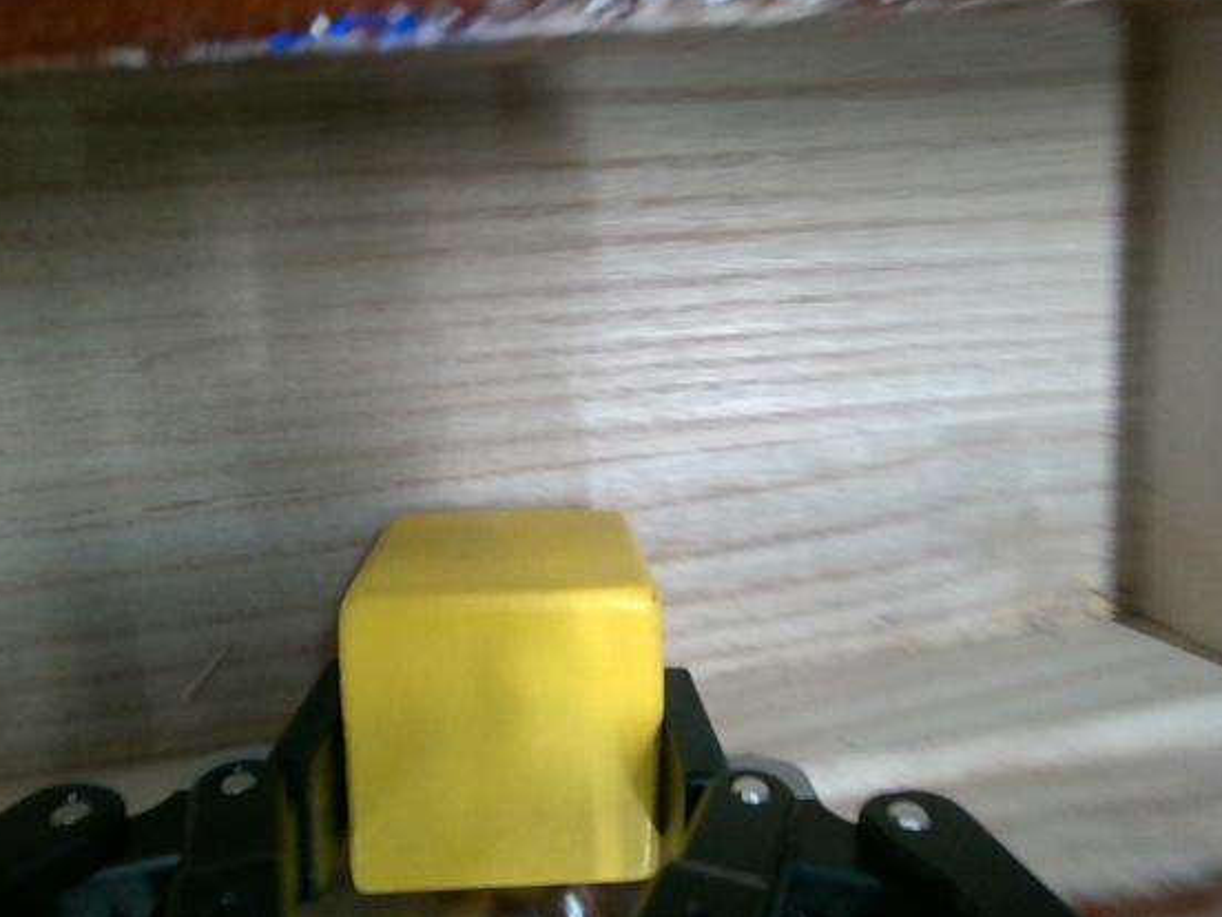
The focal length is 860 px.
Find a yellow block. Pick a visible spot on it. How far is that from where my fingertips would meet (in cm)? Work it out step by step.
Where the fingertips would meet: pixel (515, 712), depth ≈ 16.4 cm
Yellow block: pixel (501, 630), depth ≈ 13.0 cm
Forward = object depth − fingertip depth = 13.0 − 16.4 = -3.4 cm
Right of the fingertips ≈ 0.0 cm
Down from the fingertips ≈ -2.5 cm
Straight-line distance = √(forward² + right² + down²) = √((-3.4)² + 0.0² + (-2.5)²) = 4.2 cm
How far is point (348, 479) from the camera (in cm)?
18.1
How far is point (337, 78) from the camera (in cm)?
16.8
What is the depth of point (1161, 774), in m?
0.169
